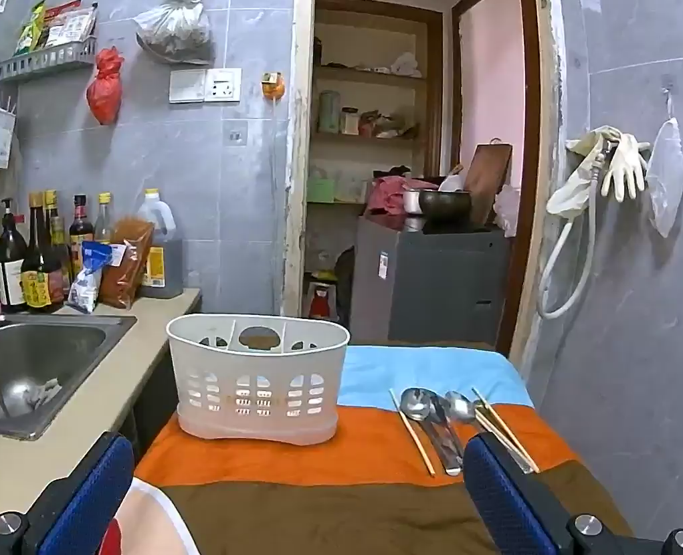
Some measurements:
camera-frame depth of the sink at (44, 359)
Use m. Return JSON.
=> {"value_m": 0.694}
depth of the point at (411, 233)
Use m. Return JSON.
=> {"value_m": 1.420}
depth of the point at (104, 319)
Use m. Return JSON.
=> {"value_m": 0.739}
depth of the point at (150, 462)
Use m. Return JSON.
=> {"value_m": 0.375}
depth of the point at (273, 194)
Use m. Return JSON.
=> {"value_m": 0.978}
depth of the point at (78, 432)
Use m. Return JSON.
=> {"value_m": 0.385}
